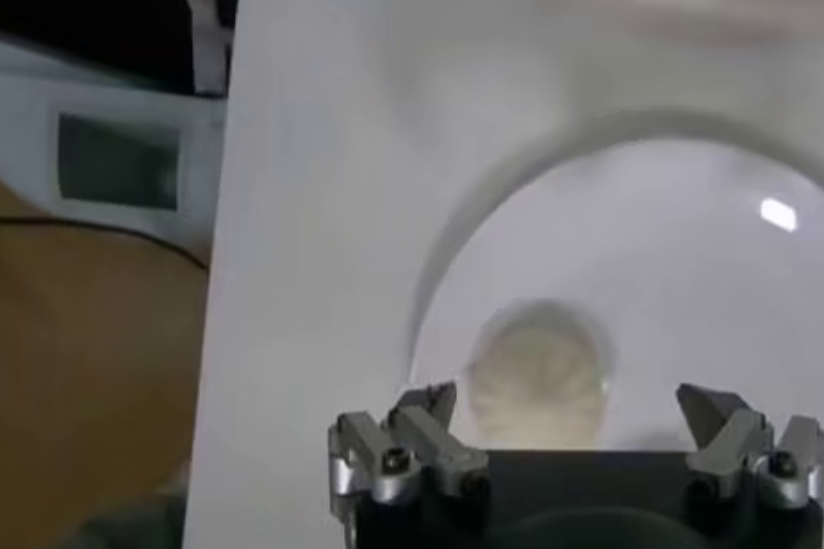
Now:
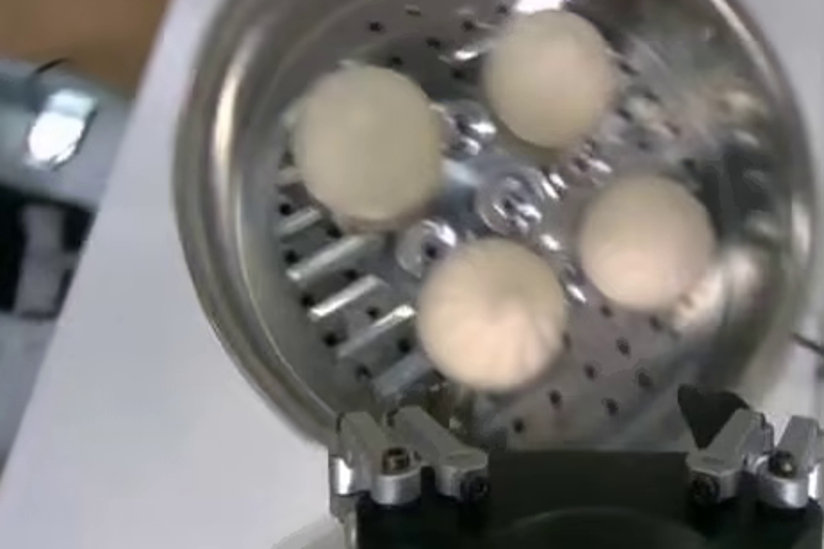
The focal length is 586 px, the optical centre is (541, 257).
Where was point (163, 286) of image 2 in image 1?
out of view
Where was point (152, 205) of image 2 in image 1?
out of view
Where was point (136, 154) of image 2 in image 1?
out of view
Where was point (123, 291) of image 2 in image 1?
out of view
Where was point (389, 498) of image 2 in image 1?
on the gripper
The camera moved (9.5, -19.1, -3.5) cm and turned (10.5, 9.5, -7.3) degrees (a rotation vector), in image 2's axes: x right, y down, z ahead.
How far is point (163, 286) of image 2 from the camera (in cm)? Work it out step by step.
Same point in image 1: out of view, so can't triangulate
Depth ≈ 40.0 cm
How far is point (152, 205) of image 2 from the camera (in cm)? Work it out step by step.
Same point in image 1: out of view, so can't triangulate
Depth ≈ 40.6 cm
